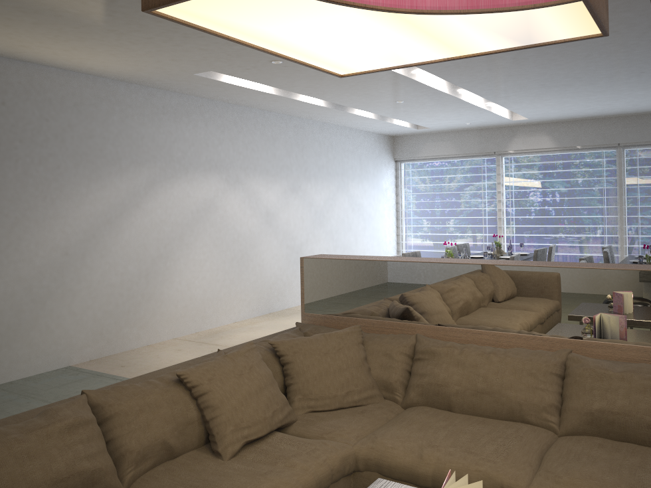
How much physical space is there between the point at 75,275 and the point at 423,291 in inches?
131

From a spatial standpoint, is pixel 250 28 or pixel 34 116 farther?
pixel 34 116

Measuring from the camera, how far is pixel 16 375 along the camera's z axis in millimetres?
4665

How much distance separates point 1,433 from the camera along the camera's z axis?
1.76 meters

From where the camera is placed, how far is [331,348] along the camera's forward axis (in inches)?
109

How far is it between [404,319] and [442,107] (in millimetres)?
4717

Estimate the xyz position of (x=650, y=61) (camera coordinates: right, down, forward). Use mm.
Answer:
(2813, -1577, 4957)

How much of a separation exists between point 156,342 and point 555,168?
6350 mm

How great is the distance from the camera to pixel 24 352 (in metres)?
4.71

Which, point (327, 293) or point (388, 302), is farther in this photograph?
point (327, 293)

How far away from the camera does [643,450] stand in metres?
2.16

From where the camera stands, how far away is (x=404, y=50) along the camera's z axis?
226 cm

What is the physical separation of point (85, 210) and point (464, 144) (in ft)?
20.6

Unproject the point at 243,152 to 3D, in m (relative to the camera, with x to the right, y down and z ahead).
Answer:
(-0.96, -1.07, 6.83)

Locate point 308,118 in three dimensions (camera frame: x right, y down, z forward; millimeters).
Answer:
(-230, -1701, 7862)

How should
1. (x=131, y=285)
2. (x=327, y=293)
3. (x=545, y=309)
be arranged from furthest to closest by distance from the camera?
1. (x=131, y=285)
2. (x=327, y=293)
3. (x=545, y=309)

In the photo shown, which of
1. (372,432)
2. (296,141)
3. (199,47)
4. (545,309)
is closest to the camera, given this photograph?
(372,432)

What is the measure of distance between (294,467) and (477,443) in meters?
0.69

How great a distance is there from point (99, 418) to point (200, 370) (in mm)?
401

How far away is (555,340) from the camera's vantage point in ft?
8.82

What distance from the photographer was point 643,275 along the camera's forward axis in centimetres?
248

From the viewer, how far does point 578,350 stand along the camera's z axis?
2636mm
